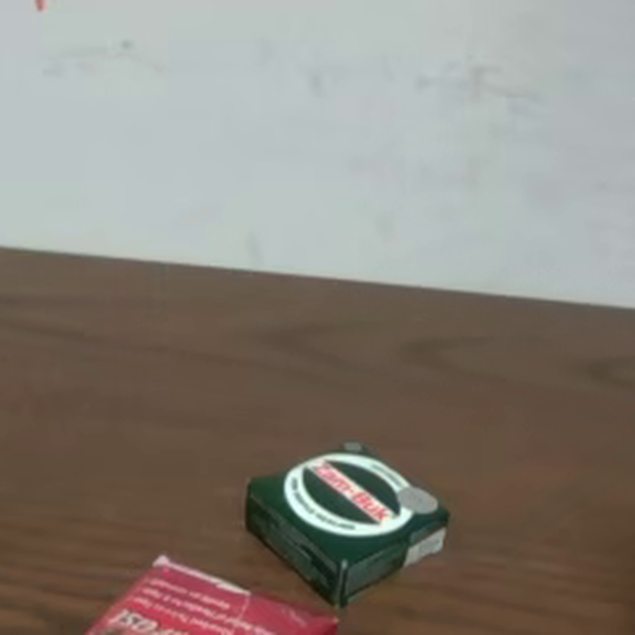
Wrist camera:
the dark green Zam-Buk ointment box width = 6.1 centimetres
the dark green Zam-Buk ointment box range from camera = 34.7 centimetres
